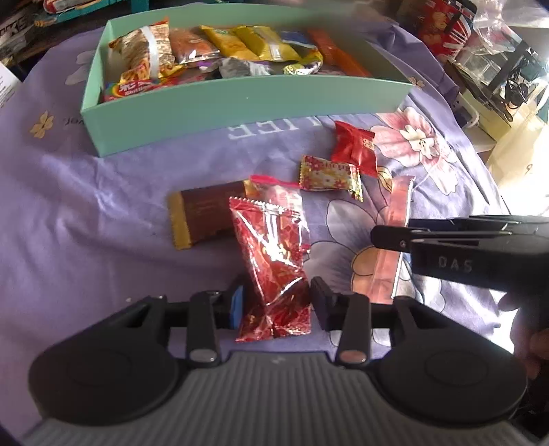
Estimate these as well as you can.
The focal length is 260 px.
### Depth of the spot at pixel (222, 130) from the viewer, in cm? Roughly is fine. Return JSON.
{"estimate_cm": 23}

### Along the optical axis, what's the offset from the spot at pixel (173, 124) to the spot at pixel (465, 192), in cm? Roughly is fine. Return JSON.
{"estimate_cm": 8}

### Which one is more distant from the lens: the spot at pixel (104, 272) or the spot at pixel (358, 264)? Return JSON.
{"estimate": "spot at pixel (358, 264)"}

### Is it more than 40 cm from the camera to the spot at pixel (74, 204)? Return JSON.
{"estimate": false}

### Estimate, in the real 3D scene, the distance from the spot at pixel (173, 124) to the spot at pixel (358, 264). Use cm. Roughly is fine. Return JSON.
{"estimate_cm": 20}

